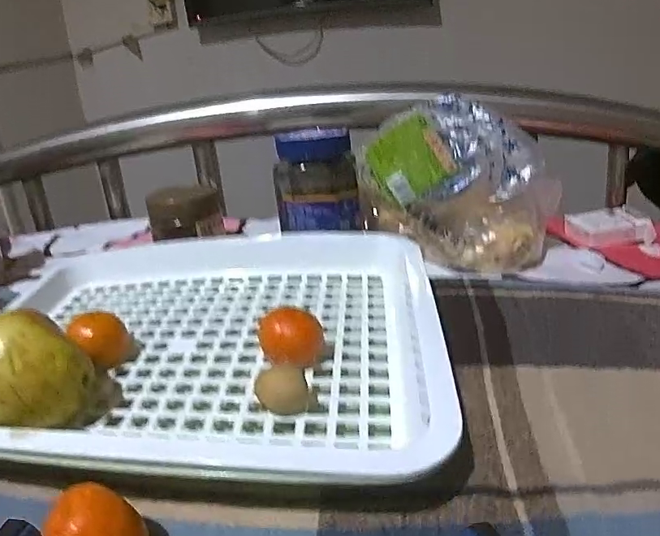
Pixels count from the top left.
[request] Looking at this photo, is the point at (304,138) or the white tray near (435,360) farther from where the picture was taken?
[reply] The point at (304,138) is the farther one.
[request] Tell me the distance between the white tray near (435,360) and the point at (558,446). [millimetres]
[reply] I'd say 80 mm.
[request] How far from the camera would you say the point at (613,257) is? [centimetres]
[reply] About 45.9 cm from the camera.
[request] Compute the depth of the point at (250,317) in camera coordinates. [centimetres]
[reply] Maybe 34.2 cm.
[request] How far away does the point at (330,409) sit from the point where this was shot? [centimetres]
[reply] The camera is 24.7 cm from the point at (330,409).
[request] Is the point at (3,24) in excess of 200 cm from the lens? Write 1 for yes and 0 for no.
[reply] 0
